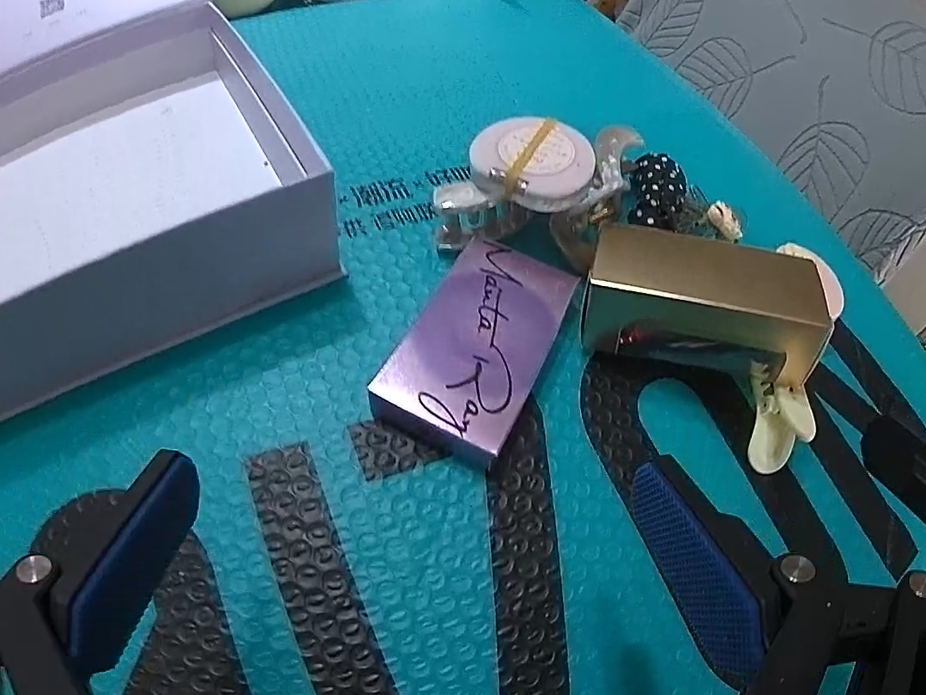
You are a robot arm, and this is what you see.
Q1. Is the horizontal gap from the gold box at <677, 297> to the right edge bigger than half the image width?
A1. no

Q2. Hit the gold box at <677, 297> sideways toward the nearest side edge of the frame. Which way is that, left or right?
A2. right

